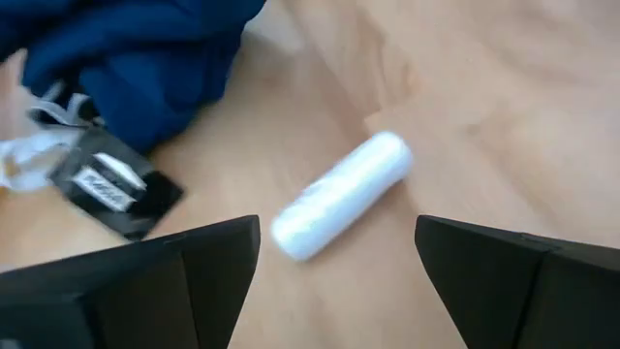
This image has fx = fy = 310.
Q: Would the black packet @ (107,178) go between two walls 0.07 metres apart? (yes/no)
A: yes
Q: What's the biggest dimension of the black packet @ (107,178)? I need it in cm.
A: It measures roughly 6.6 centimetres.
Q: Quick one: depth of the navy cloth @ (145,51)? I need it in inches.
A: About 6.9 inches from the camera.
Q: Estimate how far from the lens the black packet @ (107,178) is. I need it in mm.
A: 177 millimetres.
